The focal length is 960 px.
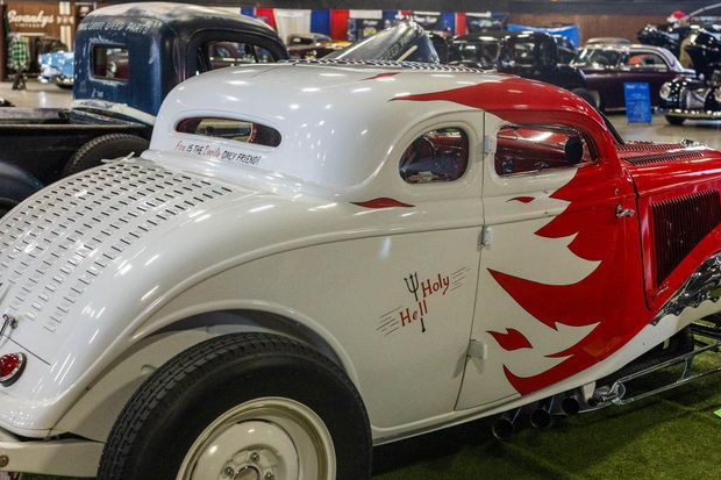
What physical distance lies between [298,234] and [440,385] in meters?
0.82

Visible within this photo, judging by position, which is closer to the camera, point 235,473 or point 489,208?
point 235,473

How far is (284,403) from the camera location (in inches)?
106

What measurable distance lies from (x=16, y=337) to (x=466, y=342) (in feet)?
4.89

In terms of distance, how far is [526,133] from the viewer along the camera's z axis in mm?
3974

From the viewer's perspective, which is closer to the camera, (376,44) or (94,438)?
(94,438)

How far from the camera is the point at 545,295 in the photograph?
11.8ft

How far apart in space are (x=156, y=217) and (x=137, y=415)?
2.43ft

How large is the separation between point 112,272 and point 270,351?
1.77 ft

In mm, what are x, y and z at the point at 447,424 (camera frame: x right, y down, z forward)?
(316, 674, 3466)

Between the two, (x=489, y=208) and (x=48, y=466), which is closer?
(x=48, y=466)

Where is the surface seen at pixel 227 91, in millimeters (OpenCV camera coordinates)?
(-518, -579, 3754)

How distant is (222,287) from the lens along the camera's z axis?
9.22 feet

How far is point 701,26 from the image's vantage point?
19793 mm

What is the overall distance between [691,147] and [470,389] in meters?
2.06

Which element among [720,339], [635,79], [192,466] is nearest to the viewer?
[192,466]

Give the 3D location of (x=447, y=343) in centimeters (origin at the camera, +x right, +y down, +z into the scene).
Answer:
(30, 36, 332)

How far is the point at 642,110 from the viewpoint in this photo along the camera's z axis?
18.6m

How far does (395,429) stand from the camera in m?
3.30

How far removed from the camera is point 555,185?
3634 millimetres

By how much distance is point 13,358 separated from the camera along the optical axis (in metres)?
2.83

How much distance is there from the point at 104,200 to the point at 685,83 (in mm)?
16522

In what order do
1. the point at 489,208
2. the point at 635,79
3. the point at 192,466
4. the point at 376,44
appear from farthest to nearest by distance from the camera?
1. the point at 635,79
2. the point at 376,44
3. the point at 489,208
4. the point at 192,466
